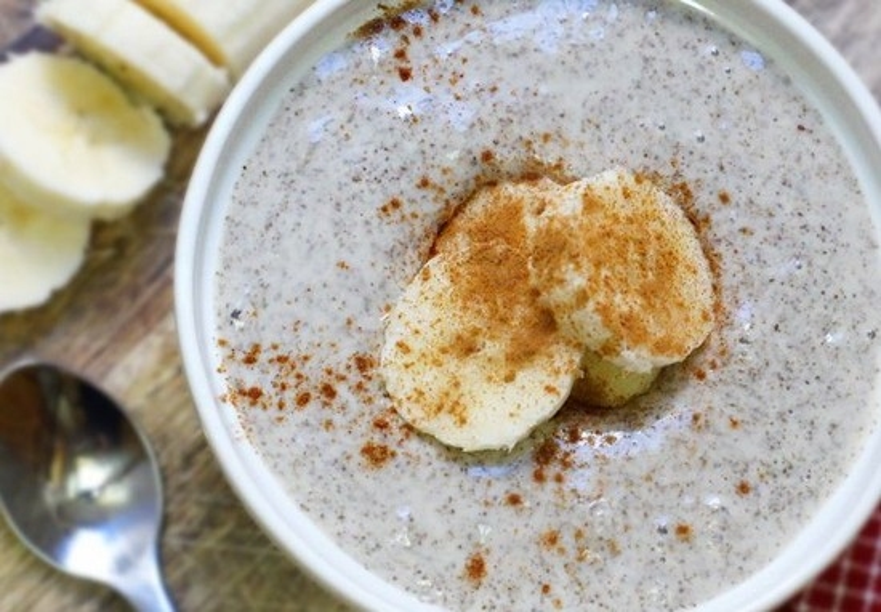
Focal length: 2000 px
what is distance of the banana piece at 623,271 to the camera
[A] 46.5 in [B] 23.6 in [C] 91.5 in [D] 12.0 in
D

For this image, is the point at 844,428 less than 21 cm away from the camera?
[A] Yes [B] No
B

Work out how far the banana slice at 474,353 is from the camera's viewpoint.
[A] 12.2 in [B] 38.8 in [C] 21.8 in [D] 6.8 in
A

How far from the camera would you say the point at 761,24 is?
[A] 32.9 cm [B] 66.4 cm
A

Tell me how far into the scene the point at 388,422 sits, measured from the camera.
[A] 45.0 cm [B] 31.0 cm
B

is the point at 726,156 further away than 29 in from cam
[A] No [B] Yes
A

